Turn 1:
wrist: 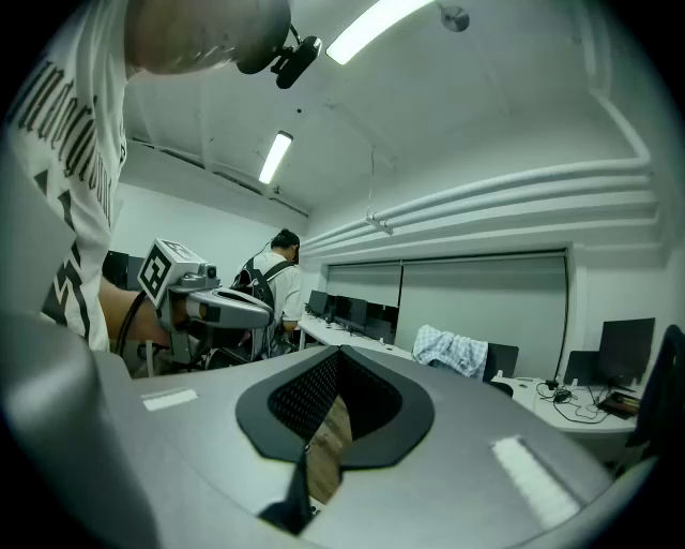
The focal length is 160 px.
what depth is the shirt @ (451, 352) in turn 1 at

41 centimeters

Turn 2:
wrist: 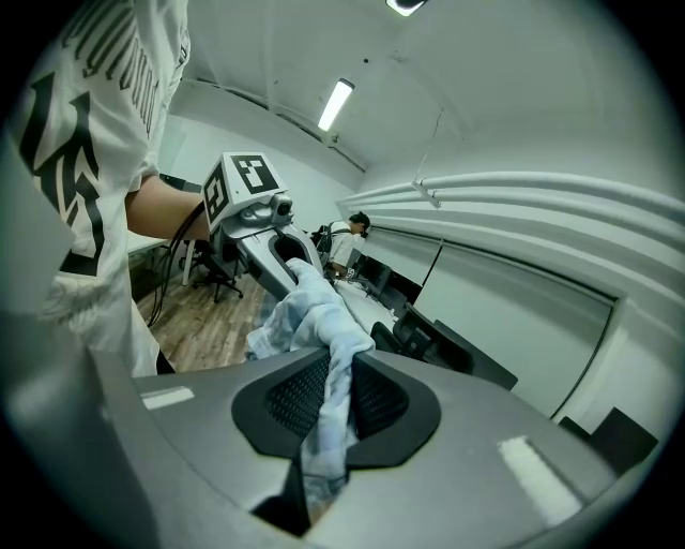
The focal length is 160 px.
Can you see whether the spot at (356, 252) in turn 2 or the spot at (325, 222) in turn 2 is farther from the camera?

the spot at (325, 222) in turn 2

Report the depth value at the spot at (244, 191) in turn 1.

294 centimeters

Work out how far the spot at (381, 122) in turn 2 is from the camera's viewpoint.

183 centimeters

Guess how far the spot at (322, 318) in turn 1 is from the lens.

248 centimeters

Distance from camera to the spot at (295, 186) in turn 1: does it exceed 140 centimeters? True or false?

true

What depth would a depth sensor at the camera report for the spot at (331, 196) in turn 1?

306 centimeters

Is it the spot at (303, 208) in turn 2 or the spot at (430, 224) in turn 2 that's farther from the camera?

the spot at (303, 208) in turn 2

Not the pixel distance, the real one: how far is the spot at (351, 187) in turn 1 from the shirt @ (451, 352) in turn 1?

279 centimeters

